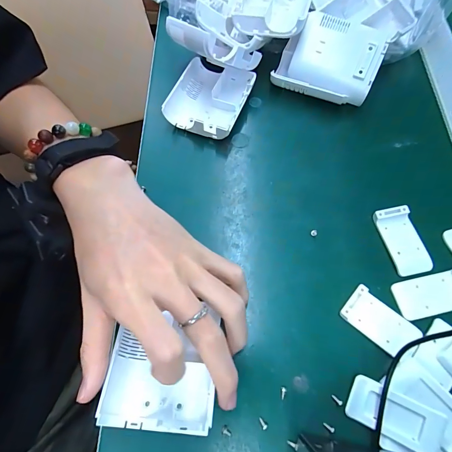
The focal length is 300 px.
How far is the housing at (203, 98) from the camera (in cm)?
30.1
